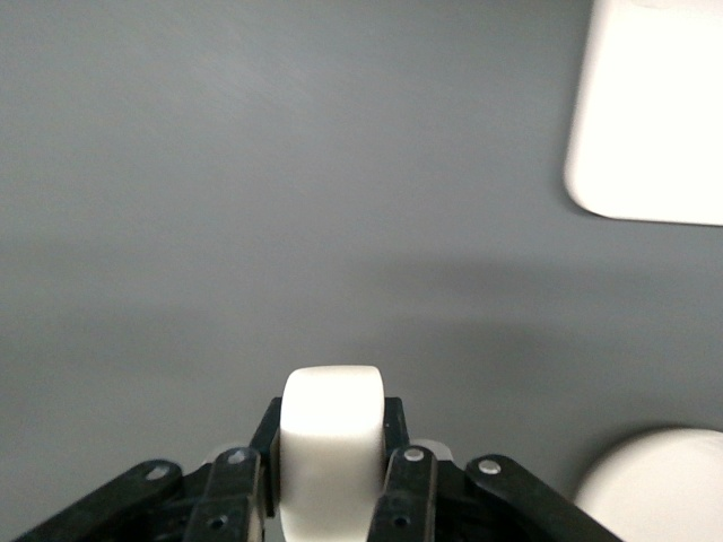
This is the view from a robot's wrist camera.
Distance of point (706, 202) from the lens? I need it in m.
around 0.357 meters
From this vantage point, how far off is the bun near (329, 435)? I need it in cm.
around 14.3 centimeters
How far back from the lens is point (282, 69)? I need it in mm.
around 340 millimeters
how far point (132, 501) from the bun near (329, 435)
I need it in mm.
around 60 millimeters
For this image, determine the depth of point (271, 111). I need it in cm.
around 34.9 centimeters
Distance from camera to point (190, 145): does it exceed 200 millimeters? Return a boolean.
true
